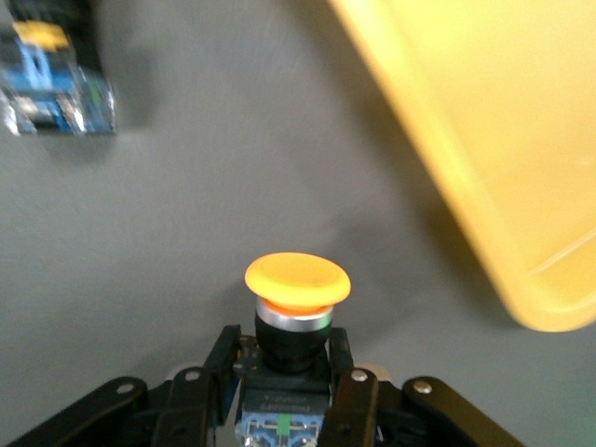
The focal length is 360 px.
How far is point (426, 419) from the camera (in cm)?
9.7
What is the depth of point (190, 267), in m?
0.202
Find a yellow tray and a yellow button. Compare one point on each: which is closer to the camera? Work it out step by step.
Yellow tray: at (487, 81), depth ≈ 19.4 cm
Yellow button: at (299, 281), depth ≈ 13.2 cm
Comparison: 13.2 < 19.4
Answer: yellow button
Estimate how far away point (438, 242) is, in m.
0.216
